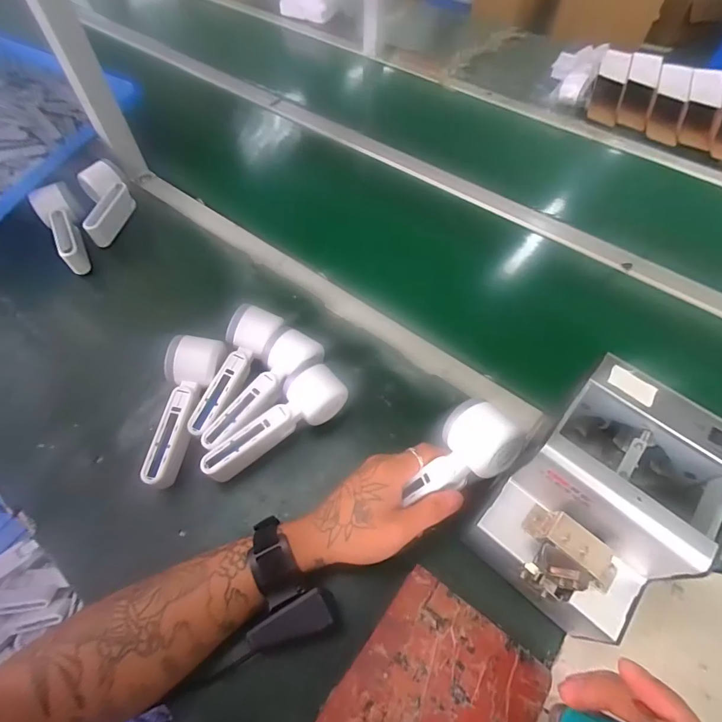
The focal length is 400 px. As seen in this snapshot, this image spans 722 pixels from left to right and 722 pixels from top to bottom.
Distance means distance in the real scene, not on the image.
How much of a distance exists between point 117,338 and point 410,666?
0.584 metres

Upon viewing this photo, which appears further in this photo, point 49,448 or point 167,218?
point 167,218

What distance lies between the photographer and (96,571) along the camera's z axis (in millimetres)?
392

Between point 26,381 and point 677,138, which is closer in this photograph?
point 26,381

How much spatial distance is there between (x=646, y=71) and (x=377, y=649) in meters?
1.152

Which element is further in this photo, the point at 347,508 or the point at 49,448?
the point at 49,448

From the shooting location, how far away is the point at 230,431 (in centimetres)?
41.3

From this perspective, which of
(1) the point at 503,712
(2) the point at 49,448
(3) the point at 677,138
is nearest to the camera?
(1) the point at 503,712

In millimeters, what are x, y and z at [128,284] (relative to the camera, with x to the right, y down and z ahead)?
(-364, -119, 621)

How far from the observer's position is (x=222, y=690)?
330 mm

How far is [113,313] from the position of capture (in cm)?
59.9

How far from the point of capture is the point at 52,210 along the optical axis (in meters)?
0.538

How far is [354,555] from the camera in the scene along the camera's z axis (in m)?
0.334

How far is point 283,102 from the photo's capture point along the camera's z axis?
849 mm

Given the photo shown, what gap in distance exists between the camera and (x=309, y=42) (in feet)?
3.679

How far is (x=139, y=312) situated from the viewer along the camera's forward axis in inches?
25.59

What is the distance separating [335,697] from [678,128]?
110.2 centimetres

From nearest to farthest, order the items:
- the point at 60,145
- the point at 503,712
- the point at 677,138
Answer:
1. the point at 503,712
2. the point at 60,145
3. the point at 677,138

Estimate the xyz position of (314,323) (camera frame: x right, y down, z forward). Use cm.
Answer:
(-6.1, -4.9, 51.9)

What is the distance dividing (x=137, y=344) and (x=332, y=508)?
48.8cm

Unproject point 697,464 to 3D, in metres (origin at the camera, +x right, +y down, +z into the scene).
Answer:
(0.265, 0.082, 0.312)

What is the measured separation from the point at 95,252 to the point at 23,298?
0.350ft

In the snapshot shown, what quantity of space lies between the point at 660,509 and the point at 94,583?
1.616 feet
